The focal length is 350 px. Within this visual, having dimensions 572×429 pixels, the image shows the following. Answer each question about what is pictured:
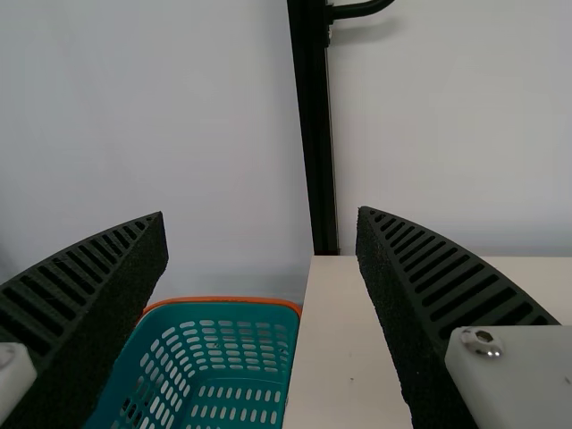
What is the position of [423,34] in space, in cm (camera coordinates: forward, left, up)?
(45.4, -18.0, 22.9)

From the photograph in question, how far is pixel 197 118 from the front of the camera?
1.813 ft

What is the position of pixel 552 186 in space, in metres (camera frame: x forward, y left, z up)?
(0.526, -0.406, 0.034)

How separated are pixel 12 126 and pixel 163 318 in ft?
1.421

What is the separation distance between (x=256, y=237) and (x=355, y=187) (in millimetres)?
211

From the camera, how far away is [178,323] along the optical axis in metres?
0.602

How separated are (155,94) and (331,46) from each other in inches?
10.92

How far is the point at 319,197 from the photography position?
0.562 meters

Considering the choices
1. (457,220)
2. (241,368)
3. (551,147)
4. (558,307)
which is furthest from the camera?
(241,368)

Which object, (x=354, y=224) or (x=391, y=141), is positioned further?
(x=354, y=224)

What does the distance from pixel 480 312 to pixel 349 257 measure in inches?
19.03

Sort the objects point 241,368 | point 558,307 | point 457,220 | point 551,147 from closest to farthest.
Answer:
1. point 558,307
2. point 551,147
3. point 457,220
4. point 241,368

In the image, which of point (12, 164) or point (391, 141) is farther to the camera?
point (12, 164)

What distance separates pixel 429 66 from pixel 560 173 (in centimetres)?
26.1

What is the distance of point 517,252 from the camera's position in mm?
596

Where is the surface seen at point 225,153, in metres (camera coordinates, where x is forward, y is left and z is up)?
(0.578, 0.100, 0.092)

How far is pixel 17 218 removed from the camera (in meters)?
0.738

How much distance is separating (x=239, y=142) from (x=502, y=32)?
39.1 centimetres

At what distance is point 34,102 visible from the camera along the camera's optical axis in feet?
1.896

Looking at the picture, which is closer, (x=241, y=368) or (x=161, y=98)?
(x=161, y=98)

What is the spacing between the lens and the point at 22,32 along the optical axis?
51.8 centimetres

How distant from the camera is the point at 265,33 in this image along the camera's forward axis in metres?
0.471

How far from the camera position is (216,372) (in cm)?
69.2
